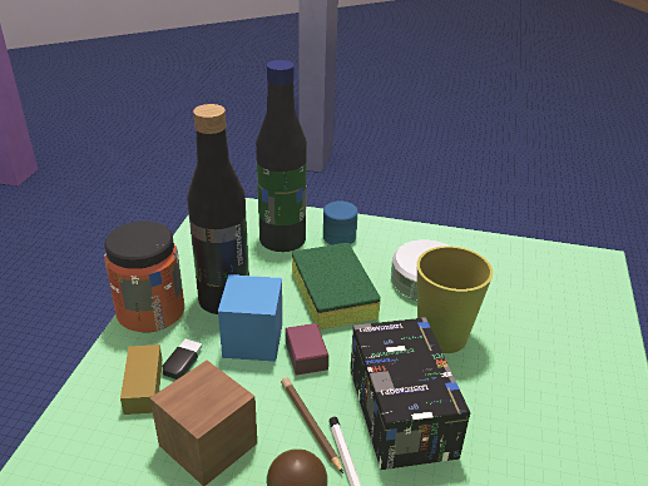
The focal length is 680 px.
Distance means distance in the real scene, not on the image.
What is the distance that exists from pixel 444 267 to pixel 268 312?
19.5 centimetres

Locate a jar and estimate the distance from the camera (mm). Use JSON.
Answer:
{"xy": [144, 276], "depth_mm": 677}

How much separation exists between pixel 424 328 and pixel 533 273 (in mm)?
246

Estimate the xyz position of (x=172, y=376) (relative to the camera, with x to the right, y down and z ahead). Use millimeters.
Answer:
(-151, 133, 668)

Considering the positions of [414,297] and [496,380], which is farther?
[414,297]

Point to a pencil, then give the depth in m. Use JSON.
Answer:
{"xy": [347, 461], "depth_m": 0.586}

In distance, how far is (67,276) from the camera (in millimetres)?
1994

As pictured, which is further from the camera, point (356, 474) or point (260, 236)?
point (260, 236)

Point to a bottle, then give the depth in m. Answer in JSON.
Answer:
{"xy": [281, 164], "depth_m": 0.784}

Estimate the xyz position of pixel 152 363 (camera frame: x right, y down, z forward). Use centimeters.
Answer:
(-16.9, 11.9, 65.7)

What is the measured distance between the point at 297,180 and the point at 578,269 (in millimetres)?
361

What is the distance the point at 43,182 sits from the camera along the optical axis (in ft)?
8.011

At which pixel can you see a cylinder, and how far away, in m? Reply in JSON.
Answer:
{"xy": [340, 223], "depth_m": 0.846}

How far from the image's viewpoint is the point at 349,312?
2.405 feet

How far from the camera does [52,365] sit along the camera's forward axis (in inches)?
66.69

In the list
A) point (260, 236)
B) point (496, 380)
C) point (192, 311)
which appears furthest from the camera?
point (260, 236)

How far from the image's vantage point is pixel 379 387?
58.5 cm

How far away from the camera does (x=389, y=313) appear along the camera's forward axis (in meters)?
0.763

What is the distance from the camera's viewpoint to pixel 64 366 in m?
1.692

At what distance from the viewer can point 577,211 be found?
7.755 feet

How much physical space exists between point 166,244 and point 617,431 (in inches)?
18.52
